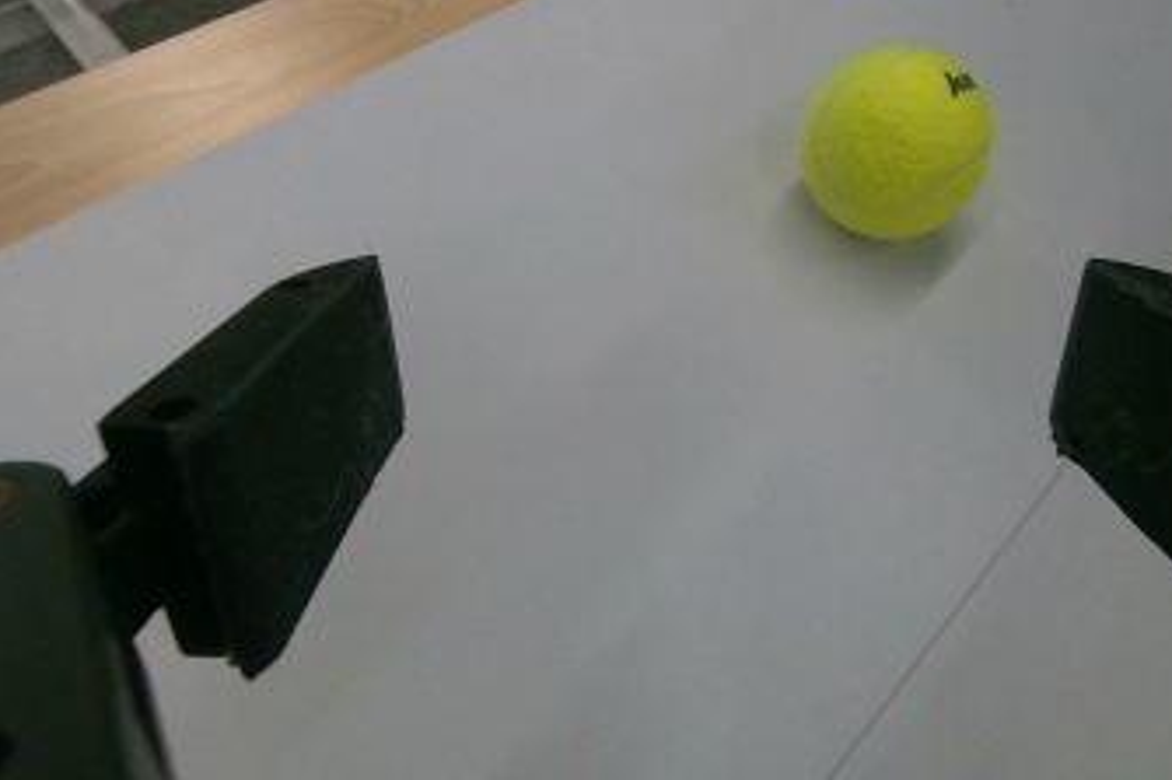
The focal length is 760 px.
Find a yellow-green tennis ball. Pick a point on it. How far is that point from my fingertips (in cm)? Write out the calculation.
Where the fingertips would meet: at (711, 327), depth ≈ 10.8 cm
Yellow-green tennis ball: at (897, 127), depth ≈ 24.3 cm
Forward = object depth - fingertip depth = 24.3 - 10.8 = 13.5 cm
Right of the fingertips ≈ 6.5 cm
Down from the fingertips ≈ -7.0 cm
Straight-line distance = √(forward² + right² + down²) = √(13.5² + 6.5² + (-7.0)²) = 16.5 cm
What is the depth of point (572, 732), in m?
0.192
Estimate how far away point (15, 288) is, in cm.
24.7
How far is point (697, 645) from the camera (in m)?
0.206
